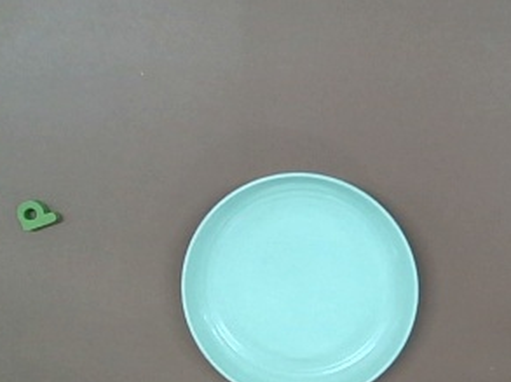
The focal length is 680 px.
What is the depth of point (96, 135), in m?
0.58
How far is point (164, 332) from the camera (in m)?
0.60
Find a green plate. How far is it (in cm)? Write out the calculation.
Pixel: (300, 286)
Endpoints: (180, 288), (419, 288)
Size in pixels = 419 - 180 = 239 px
Physical size ≈ 20.1 cm
Depth = focal length × physical size / size in pixels = 680 × 20.1 / 239 = 57.2 cm
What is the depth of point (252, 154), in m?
0.57
